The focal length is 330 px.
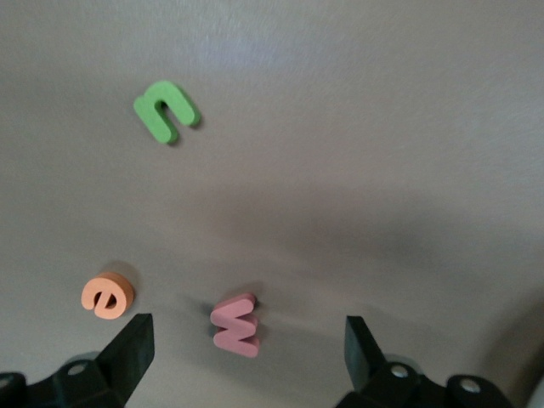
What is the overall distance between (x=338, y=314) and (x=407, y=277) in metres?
0.042

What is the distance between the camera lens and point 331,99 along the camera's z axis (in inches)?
6.03

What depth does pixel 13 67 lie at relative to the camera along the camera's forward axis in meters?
0.161

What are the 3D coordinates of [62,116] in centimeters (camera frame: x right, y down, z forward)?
(-10.7, -4.5, 16.5)

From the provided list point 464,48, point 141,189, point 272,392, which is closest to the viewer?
point 464,48

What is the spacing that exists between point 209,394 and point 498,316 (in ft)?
0.555

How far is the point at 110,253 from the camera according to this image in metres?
0.181

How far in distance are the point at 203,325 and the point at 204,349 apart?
1.6 cm

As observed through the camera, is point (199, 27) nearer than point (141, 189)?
Yes

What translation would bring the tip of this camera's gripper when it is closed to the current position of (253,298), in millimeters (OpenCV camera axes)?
(0, -9, 15)

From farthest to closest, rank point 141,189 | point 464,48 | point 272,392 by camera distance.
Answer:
point 272,392
point 141,189
point 464,48

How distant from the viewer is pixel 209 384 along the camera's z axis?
0.645 ft

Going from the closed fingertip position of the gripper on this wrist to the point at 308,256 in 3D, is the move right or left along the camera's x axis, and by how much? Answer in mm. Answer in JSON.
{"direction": "right", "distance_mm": 29}

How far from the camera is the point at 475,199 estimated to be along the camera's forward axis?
0.158 m

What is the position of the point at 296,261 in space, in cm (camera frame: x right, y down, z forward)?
(1.2, 2.9, 17.3)

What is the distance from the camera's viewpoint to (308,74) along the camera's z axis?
151mm

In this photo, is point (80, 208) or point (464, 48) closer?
point (464, 48)

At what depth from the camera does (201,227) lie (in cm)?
17.3

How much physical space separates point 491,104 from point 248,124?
0.367 feet

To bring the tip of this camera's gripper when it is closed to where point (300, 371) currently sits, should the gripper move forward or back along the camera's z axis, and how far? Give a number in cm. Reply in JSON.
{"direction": "forward", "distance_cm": 2.5}

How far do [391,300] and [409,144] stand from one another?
8.2 centimetres

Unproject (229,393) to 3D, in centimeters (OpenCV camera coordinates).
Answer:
(-2.7, 11.3, 19.7)

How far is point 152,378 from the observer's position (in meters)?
0.199

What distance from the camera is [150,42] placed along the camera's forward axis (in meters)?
0.154

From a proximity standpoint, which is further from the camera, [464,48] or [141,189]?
[141,189]

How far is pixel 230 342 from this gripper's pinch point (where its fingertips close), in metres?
0.028

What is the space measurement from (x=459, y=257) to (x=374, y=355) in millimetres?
81
